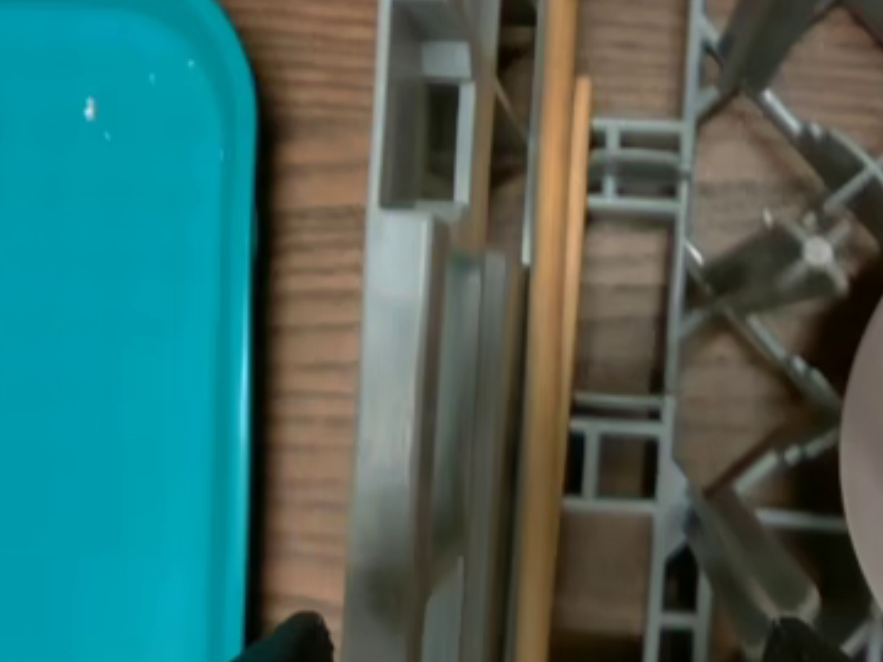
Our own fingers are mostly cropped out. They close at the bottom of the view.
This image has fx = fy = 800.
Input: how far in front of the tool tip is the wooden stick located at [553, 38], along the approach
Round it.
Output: approx. 5 in
